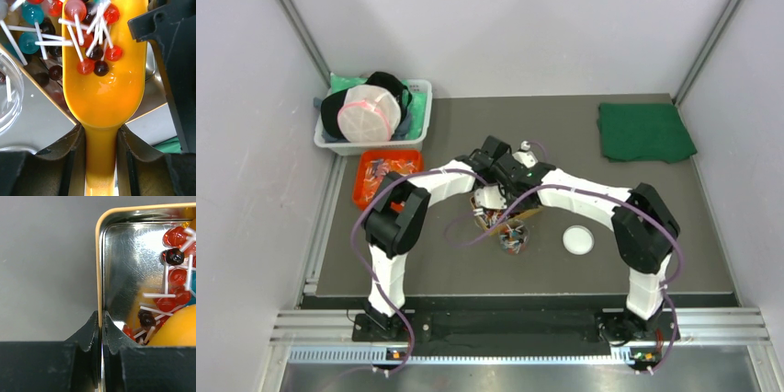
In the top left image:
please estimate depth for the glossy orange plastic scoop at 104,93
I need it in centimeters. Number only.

13.2

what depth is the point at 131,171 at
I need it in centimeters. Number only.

6.4

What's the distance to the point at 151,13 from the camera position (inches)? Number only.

2.8

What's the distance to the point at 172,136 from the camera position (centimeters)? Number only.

45.8

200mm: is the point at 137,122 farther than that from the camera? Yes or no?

yes

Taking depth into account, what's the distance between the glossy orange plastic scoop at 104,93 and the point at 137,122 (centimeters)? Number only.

20.8

